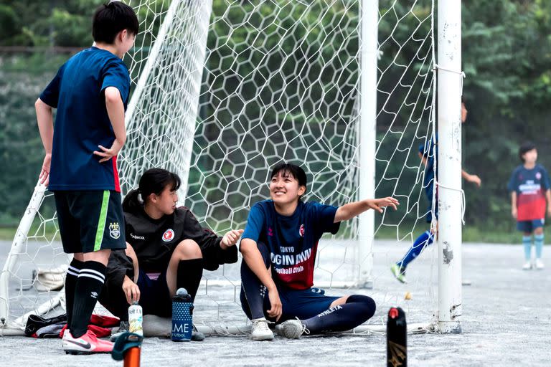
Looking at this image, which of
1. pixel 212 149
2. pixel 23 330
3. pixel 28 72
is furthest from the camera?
pixel 28 72

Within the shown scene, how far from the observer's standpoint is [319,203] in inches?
345

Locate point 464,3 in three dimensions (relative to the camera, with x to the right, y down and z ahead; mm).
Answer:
(3986, -3805, 34500)

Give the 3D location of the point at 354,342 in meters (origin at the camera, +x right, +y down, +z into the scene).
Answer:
(0.38, 0.77, 7.89)

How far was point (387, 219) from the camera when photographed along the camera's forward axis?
73.7 ft

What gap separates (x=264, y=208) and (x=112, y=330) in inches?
39.6

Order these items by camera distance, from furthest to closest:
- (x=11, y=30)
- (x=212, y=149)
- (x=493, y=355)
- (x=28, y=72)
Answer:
1. (x=11, y=30)
2. (x=28, y=72)
3. (x=212, y=149)
4. (x=493, y=355)

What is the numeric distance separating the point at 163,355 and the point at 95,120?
106 cm

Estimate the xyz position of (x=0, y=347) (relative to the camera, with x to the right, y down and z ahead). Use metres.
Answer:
(-1.27, 0.76, 7.54)

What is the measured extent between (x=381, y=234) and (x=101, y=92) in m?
18.2

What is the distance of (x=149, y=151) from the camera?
1094cm

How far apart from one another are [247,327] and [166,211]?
76 centimetres

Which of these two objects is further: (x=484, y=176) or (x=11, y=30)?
(x=11, y=30)

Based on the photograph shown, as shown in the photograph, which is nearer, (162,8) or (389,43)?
(162,8)

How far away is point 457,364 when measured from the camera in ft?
21.7

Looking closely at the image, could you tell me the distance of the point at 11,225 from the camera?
28437 mm

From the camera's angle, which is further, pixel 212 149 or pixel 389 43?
pixel 389 43

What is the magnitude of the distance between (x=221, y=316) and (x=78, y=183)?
297 cm

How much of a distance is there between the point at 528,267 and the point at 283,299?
9781mm

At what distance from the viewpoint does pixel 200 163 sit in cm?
2170

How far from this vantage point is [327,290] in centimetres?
1234

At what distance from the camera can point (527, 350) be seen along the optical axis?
7.32m

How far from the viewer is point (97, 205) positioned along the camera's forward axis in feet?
22.9
